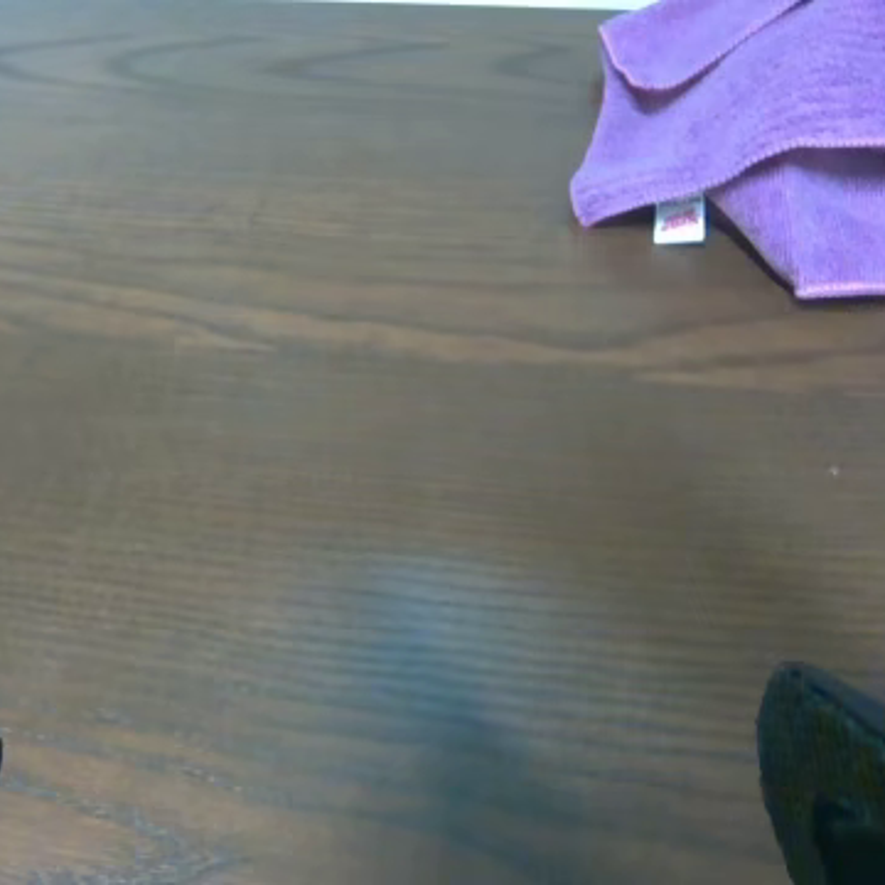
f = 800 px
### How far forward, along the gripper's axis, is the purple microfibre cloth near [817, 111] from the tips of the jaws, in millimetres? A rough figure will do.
Approx. 264mm

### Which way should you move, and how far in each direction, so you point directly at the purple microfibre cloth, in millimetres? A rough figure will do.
175mm right, then 59mm up

